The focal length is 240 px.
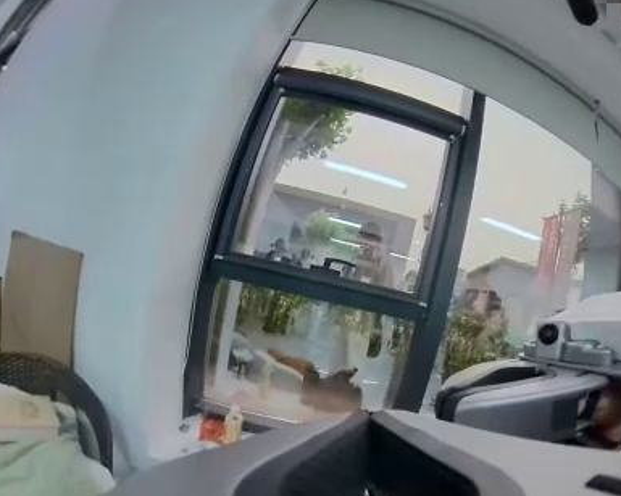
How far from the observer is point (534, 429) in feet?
0.21

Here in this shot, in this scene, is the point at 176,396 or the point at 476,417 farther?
the point at 176,396

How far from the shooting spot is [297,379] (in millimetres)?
967

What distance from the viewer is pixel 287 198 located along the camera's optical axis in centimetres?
100.8

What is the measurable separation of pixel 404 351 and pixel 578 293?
1.10 metres

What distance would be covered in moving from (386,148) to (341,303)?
67.5cm

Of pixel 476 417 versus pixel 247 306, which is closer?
pixel 476 417

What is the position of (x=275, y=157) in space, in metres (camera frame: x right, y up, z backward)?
(-0.152, 0.378, -1.031)

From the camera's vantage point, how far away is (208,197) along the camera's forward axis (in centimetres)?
89.0

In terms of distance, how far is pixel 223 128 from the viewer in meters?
0.85

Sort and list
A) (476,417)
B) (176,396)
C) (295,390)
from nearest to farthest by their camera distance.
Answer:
(476,417) < (176,396) < (295,390)

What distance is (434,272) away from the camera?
871 mm

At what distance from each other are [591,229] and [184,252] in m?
2.02

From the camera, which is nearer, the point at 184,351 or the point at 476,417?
the point at 476,417

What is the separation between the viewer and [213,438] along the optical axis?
2.485ft

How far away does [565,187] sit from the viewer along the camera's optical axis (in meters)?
0.88

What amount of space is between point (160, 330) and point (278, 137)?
2.796 ft

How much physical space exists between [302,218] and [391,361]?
71.5 centimetres

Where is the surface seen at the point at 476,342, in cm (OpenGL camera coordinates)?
(73.5, -40.8, -86.3)

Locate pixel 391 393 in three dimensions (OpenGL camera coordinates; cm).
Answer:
(34.0, -64.9, -91.1)

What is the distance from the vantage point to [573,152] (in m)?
0.85

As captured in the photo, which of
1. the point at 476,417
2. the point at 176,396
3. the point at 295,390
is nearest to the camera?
the point at 476,417

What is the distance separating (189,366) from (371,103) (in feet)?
4.31
